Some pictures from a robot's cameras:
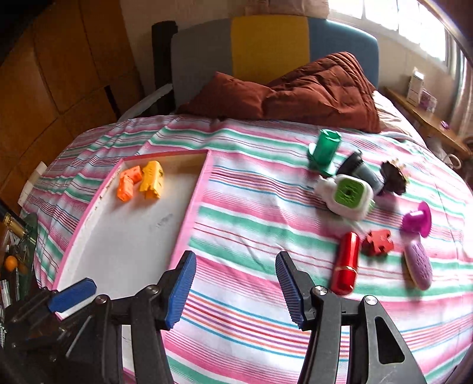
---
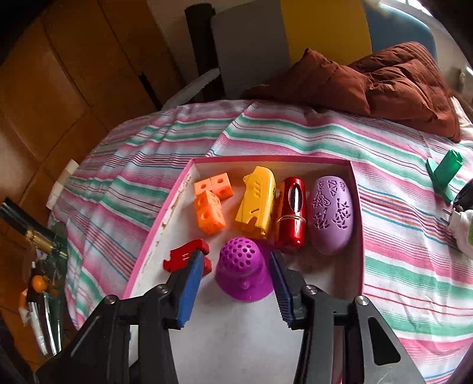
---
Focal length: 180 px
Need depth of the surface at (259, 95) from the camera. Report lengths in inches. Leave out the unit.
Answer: 12.9
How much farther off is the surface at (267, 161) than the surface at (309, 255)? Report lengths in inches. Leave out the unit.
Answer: 1.7
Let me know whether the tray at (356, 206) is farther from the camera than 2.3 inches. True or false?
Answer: True
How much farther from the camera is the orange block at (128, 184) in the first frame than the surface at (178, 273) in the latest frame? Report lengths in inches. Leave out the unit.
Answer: 6.6
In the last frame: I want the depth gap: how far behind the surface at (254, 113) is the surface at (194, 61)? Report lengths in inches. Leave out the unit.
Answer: 25.9
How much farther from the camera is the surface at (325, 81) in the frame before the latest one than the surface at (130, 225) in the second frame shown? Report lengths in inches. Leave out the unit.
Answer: 4.6
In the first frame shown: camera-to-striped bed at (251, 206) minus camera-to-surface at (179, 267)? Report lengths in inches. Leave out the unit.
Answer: 5.3
